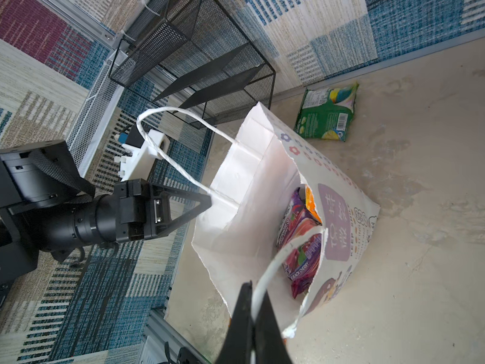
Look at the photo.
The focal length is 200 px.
(1) dist the green packet at (x=327, y=113) to the spot at pixel (x=152, y=91)? Give it in centimeters. A rough figure will do. Answer in JSON.
Solution: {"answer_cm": 61}
(2) Depth reading at the green packet at (x=327, y=113)? Give it in centimeters. A rough figure will do. Answer in JSON.
Solution: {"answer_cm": 48}
(3) Need depth of the spot at pixel (x=115, y=267) from the camera. Give it in centimeters. A rough figure will do. Answer in JSON.
Solution: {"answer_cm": 67}
(4) depth of the spot at pixel (x=369, y=328)
Give it in centimeters. A rough figure will do. Answer in JSON.
Solution: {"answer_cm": 33}
(5) Could you estimate how far the spot at pixel (x=393, y=47) is from the camera? Give it in centimeters. A rough figure will do. Answer in JSON.
Solution: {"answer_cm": 45}
(6) Let me know the depth of the spot at pixel (x=125, y=194). Give it in centimeters. A rough figure will do. Answer in JSON.
Solution: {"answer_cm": 24}
(7) Distance from camera to the spot at pixel (x=163, y=125) minus distance to the spot at pixel (x=115, y=95): what is it? Give it in centimeters. A rough figure will do. Answer in JSON.
Solution: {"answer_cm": 19}
(8) How far off is the spot at pixel (x=152, y=91) from whoever took this picture? Give it in centimeters. A rough figure will do. Answer in JSON.
Solution: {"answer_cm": 75}
